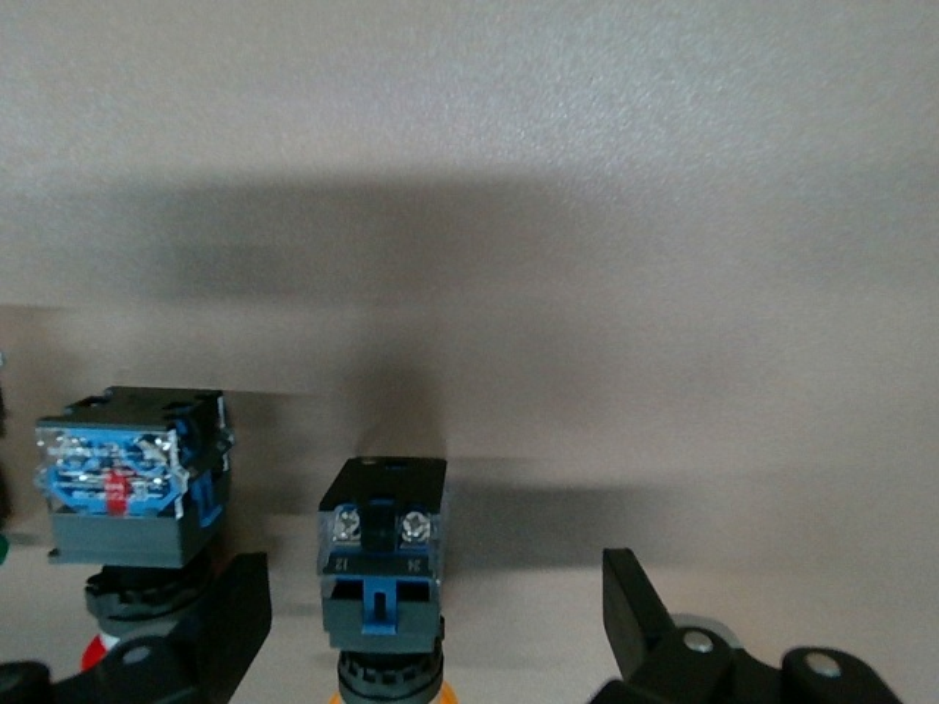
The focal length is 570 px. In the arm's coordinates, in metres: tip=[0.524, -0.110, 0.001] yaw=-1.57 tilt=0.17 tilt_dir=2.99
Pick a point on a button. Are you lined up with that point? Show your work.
Button: pixel (382, 566)
Going straight down, the gripper lands at: (435, 560)
Gap right in the image ≈ -0.011 m
Gap up in the image ≈ 0.015 m
Image right, in the arm's axes = (cos(yaw), sin(yaw)) = (cos(-1.57), sin(-1.57)) = (0.001, -1.000)
Image up, in the arm's axes = (-sin(yaw), cos(yaw)) = (1.000, 0.001)
Move = gap right × image right + gap up × image up = -0.011 × (0.001, -1.000) + 0.015 × (1.000, 0.001) = (0.015, 0.011) m
Goal = tip + move = (0.524, -0.110) + (0.015, 0.011) = (0.539, -0.099) m
Distance to move = √(0.015² + 0.011²) = 0.019 m
Lined up (within 0.02 m)? 0.019 < 0.02, so yes
